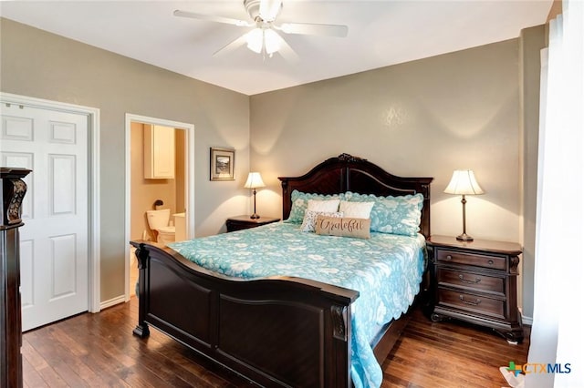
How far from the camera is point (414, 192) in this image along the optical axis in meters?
3.35

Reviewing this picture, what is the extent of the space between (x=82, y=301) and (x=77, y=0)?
2.70 meters

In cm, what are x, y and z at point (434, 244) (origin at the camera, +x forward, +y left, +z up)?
(282, -133, -47)

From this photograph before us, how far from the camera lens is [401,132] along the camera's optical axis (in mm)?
3531

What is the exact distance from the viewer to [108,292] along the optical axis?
3.20 metres

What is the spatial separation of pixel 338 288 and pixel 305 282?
0.18 metres

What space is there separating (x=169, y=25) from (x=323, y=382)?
2.93 m

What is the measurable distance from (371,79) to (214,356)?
3344 millimetres

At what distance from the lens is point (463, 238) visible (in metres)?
2.92

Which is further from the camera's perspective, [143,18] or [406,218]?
[406,218]

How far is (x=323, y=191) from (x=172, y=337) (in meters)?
2.42

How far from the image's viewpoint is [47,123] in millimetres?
2775

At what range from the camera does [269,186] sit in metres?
4.71

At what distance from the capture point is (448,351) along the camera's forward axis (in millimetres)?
2365

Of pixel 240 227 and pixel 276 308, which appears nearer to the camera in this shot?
pixel 276 308

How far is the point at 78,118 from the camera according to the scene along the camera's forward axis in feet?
9.78

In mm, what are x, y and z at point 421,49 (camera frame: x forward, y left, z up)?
(3135, -1331, 1491)

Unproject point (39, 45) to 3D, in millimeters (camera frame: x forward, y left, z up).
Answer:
(2693, 2235, 1314)

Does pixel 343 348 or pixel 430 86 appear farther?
pixel 430 86

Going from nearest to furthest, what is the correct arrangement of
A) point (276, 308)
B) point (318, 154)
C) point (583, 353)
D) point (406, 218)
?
point (583, 353) < point (276, 308) < point (406, 218) < point (318, 154)

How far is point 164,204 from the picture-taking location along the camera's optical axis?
6.05 meters

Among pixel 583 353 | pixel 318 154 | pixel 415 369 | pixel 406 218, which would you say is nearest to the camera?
pixel 583 353

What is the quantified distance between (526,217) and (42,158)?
4.37 meters
